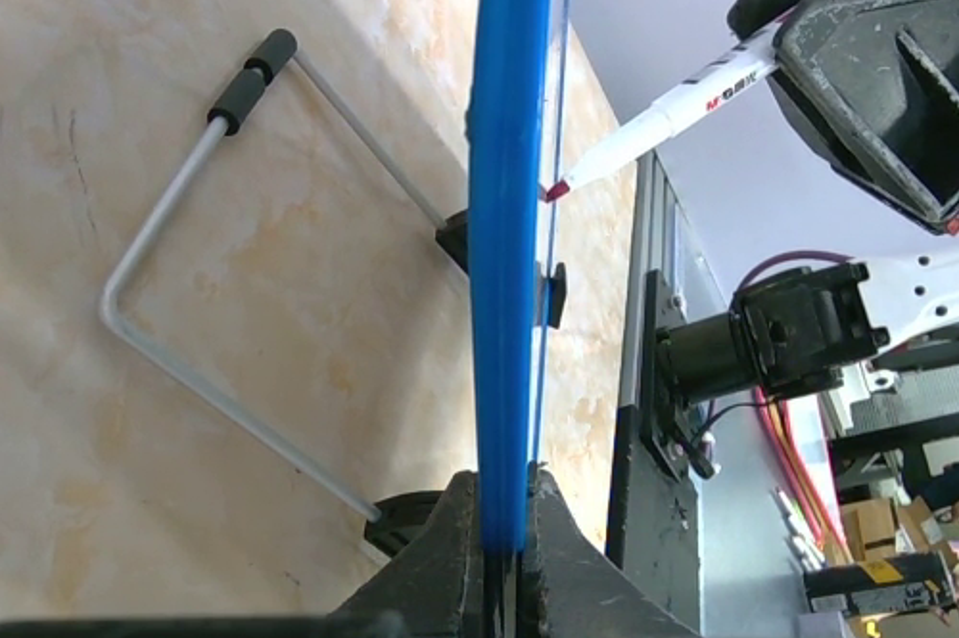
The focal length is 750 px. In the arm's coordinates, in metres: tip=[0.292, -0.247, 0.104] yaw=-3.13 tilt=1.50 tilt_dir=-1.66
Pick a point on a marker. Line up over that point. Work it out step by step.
Marker: pixel (748, 64)
Where the gripper would land: (207, 573)
Gap right in the image ≈ 0.012 m
Gap up in the image ≈ 0.103 m
Image right, in the arm's axes = (cos(yaw), sin(yaw)) = (cos(-3.13), sin(-3.13)) = (-1.000, -0.012)
Image up, in the arm's axes = (-sin(yaw), cos(yaw)) = (0.012, -1.000)
Move = gap right × image right + gap up × image up = 0.012 × (-1.000, -0.012) + 0.103 × (0.012, -1.000) = (-0.011, -0.103) m
Goal = tip + move = (0.292, -0.247) + (-0.011, -0.103) = (0.281, -0.350) m
Distance to move = √((-0.011)² + (-0.103)²) = 0.104 m
Lined up before the move (within 0.02 m)? 0.104 ≥ 0.02, so no
